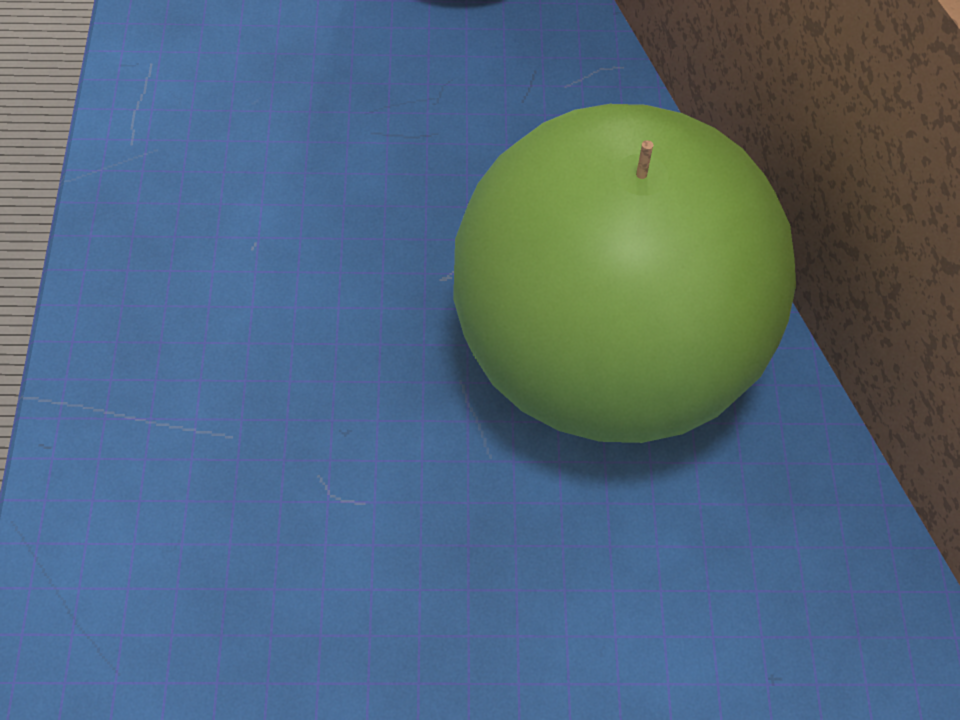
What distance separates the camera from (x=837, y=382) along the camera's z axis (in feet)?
1.241

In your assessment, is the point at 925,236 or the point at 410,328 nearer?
the point at 925,236

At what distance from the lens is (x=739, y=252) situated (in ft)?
1.028

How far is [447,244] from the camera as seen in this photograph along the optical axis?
0.399m

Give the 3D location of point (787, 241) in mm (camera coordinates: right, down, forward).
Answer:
(72, -28, 330)

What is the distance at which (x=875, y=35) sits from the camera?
312 mm

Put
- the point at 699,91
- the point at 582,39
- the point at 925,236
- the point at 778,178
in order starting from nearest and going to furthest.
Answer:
1. the point at 925,236
2. the point at 778,178
3. the point at 699,91
4. the point at 582,39

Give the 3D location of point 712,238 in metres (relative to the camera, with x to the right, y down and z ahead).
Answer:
(0.051, -0.027, 0.311)

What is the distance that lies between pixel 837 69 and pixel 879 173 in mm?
27

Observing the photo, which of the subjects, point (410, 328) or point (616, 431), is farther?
point (410, 328)

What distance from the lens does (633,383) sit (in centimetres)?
31.6

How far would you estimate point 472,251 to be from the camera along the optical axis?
32.9cm

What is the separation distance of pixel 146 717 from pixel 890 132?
216mm

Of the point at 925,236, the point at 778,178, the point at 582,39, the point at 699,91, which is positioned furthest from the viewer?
the point at 582,39

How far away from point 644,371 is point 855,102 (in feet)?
0.270

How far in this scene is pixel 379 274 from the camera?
39.3 centimetres

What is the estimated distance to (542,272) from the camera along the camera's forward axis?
313 mm

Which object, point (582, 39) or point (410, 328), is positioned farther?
point (582, 39)

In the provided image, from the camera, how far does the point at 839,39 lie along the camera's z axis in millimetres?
327

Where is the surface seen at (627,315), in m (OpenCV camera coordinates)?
(0.032, -0.010, 0.308)

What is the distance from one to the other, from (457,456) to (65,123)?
1.292m

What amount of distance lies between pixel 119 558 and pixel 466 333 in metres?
0.102

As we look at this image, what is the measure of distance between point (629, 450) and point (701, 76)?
0.378 feet
